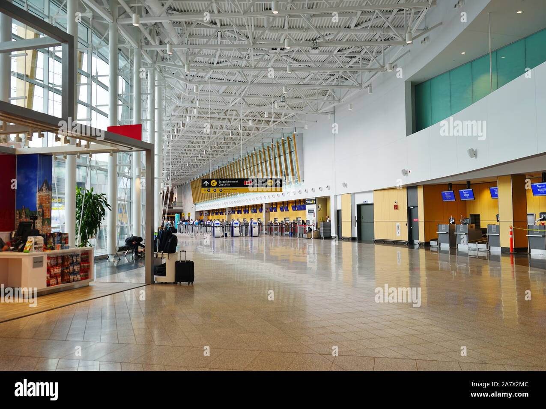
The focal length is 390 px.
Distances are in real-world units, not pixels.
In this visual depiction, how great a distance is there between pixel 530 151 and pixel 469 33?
5156mm

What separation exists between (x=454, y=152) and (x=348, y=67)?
20.2 ft

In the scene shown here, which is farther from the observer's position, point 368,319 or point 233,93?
point 233,93

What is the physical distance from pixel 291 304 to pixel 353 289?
1782 mm

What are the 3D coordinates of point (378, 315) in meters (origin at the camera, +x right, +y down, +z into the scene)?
(1.45, 1.53, 5.36)

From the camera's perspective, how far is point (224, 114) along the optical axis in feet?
93.4

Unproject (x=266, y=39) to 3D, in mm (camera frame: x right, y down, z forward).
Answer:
(-271, -6996, 16422)

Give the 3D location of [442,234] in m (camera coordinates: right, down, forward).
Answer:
(7.66, 1.35, 17.62)

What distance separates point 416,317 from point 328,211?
24.2m

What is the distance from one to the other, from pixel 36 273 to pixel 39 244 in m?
0.56

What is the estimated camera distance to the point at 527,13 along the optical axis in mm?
11404

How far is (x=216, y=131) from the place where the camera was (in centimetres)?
3523

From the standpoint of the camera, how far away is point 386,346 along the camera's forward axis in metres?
4.02

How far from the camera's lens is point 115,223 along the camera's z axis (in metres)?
13.0

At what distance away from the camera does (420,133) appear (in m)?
16.8

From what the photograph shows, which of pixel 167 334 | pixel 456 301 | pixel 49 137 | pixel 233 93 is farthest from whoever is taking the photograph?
pixel 233 93

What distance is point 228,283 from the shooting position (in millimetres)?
8215

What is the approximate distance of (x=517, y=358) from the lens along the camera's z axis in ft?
11.8

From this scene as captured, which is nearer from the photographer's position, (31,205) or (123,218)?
(31,205)

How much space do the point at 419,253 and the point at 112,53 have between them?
500 inches

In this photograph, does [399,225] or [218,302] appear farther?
[399,225]

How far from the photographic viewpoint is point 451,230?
57.0ft

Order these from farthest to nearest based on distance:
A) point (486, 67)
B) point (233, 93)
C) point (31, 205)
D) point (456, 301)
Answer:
1. point (233, 93)
2. point (486, 67)
3. point (31, 205)
4. point (456, 301)
